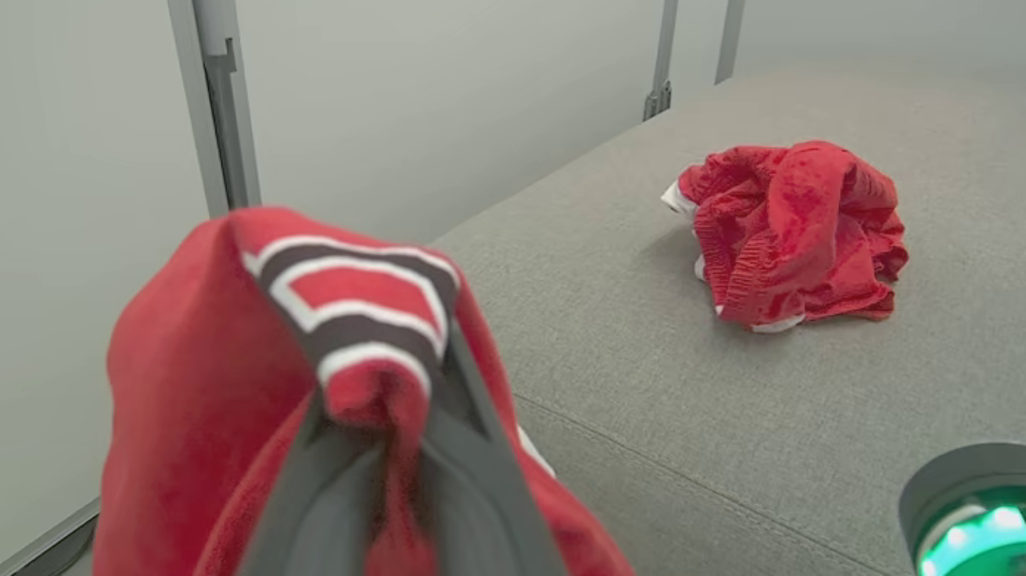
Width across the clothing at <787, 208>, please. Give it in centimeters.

11.2

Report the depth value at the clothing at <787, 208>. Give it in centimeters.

43.4

